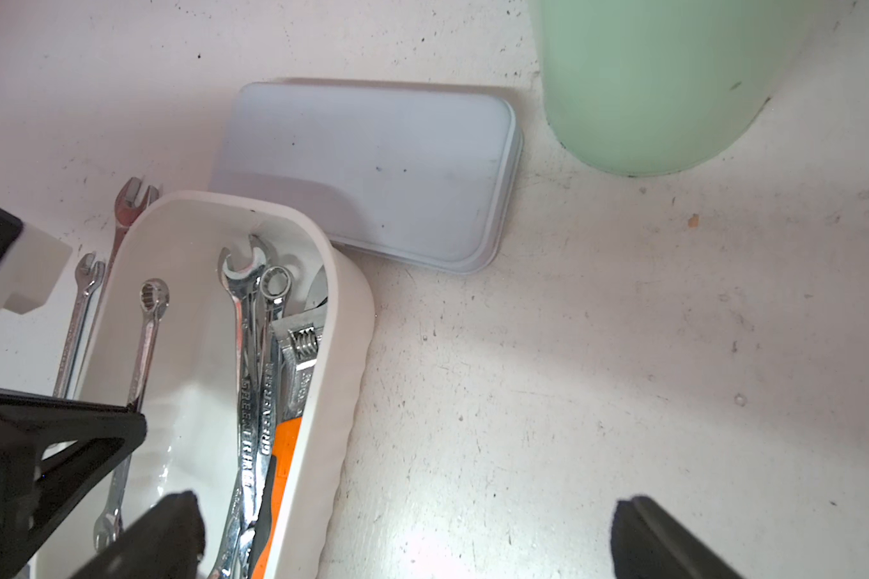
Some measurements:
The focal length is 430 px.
Compute the distance from the fingertips to the wrench at column 156, row 297. Answer in a sentence.
Distance is 26.6 centimetres.
